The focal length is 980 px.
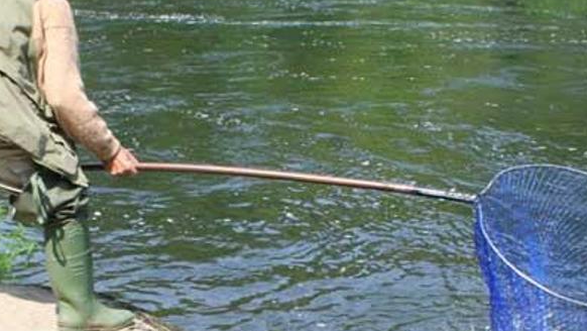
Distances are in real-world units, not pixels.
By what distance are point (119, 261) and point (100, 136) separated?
11.7 feet

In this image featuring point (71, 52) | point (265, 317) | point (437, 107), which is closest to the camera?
point (71, 52)

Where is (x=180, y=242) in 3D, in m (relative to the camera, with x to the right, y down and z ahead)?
(-1.00, 0.68, 8.61)

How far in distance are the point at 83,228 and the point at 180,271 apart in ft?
10.4

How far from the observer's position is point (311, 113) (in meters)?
13.4

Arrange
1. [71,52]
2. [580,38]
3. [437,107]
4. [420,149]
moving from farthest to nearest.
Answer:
[580,38] → [437,107] → [420,149] → [71,52]

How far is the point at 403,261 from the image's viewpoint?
825 centimetres

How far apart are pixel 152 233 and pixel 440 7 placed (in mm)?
16110

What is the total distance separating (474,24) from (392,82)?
602 cm

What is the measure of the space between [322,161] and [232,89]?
412cm

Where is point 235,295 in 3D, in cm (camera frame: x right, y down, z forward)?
(-45, 100, 751)

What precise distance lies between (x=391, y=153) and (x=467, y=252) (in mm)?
3104

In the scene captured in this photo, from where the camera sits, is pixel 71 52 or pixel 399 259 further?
pixel 399 259

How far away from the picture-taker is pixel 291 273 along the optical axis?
7.96 m

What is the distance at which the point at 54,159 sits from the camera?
4599mm

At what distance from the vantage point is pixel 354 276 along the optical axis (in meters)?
7.94

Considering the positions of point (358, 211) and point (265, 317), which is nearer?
point (265, 317)

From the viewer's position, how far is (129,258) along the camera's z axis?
819 cm

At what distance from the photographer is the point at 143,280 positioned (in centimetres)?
775

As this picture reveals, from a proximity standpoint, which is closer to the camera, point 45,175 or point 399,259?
point 45,175

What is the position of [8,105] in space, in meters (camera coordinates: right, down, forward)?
(-1.31, -0.28, 4.49)

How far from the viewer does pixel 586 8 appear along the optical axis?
911 inches

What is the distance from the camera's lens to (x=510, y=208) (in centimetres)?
581
